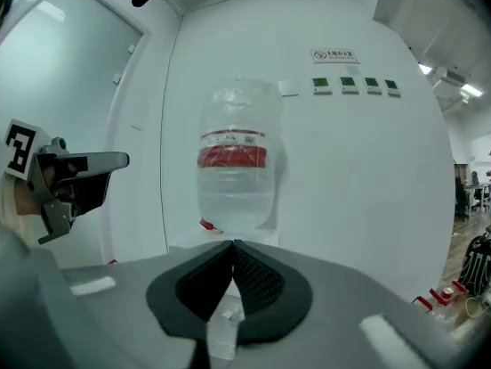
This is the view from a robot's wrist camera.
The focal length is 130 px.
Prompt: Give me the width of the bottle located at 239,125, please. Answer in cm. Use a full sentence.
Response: From the image, the width of the bottle located at 239,125 is estimated at 22.4 centimeters.

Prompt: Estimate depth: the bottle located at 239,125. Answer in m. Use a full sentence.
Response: The bottle located at 239,125 sits 0.355 meters from the camera.

